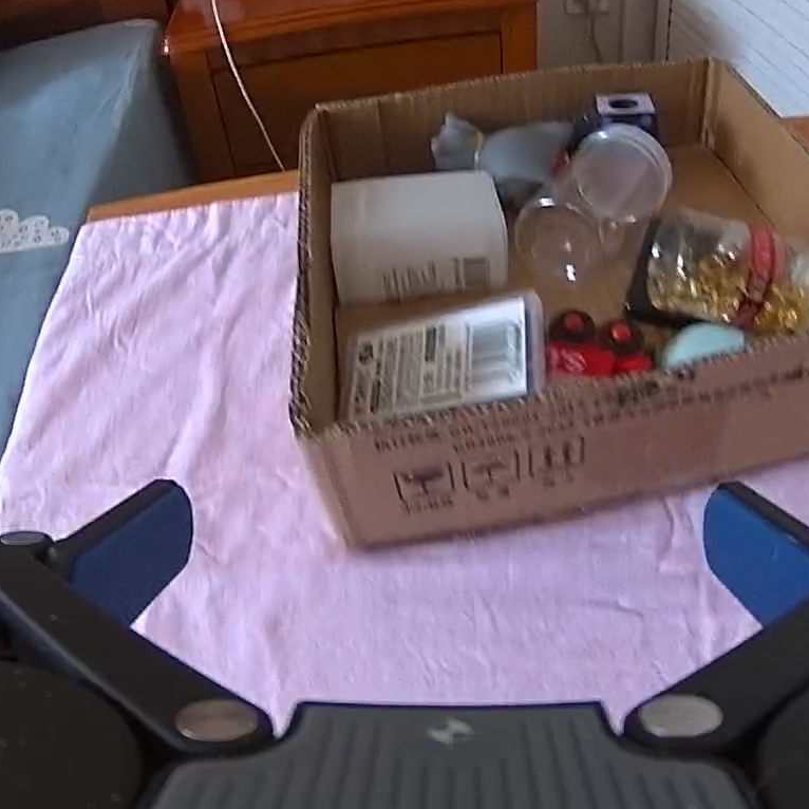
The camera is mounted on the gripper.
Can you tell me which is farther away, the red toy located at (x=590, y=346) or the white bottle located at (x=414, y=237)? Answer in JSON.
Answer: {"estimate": "white bottle"}
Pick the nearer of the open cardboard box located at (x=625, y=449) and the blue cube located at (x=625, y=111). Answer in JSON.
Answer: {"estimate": "open cardboard box"}
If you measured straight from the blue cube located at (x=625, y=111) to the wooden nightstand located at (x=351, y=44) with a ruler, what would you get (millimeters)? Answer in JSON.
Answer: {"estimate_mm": 611}
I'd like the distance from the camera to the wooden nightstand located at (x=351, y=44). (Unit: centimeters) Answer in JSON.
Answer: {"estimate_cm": 95.2}
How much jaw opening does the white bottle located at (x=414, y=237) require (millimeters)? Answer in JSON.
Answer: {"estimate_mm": 83}
